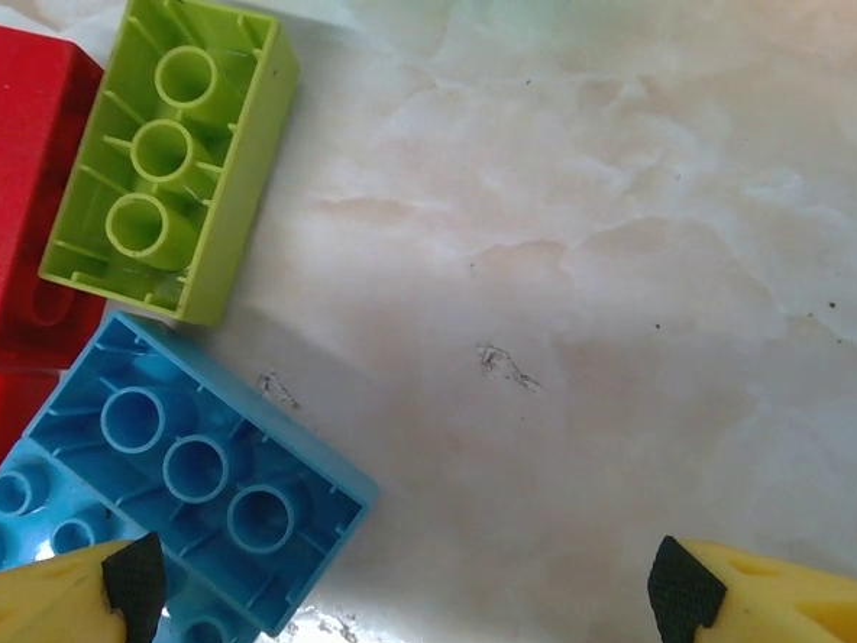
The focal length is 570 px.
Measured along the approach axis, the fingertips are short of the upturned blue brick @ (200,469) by 2.6 centimetres.
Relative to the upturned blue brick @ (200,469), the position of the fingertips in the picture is lower.
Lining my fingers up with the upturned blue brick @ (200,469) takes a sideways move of 4.2 centimetres to the left.
